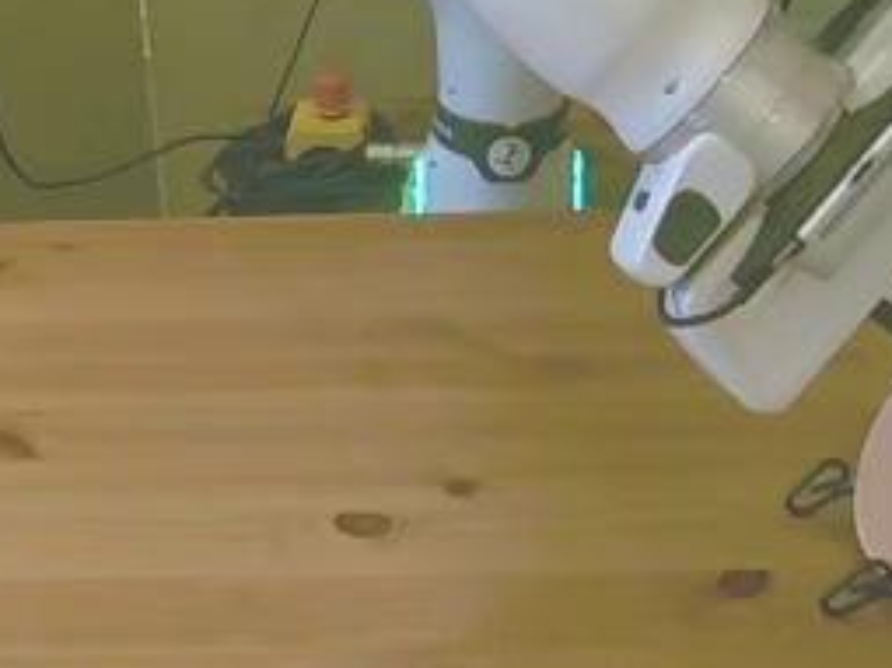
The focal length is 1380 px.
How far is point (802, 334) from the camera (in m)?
0.612
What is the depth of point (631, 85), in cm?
58.6
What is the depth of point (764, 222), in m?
0.601
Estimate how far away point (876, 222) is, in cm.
60.4
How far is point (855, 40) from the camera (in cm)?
60.9
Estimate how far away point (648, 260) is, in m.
0.597
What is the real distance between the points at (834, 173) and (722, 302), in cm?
7.4
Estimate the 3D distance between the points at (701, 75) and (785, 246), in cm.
9.1
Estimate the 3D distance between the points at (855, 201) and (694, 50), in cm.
10.3
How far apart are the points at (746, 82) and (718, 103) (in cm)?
1.4
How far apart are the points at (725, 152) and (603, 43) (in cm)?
6.9
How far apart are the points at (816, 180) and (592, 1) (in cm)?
12.4
